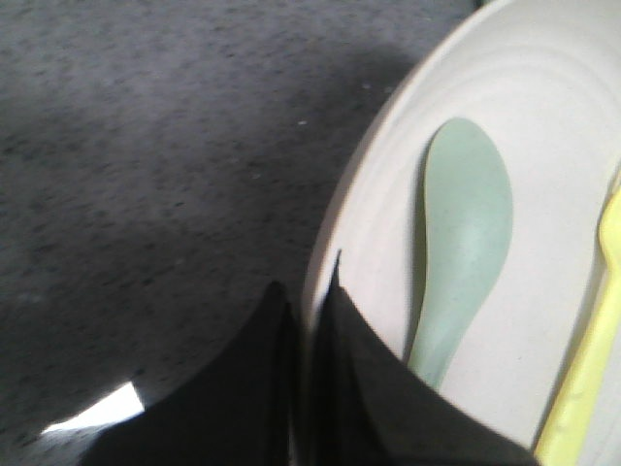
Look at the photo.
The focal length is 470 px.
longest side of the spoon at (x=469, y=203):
3.1in.
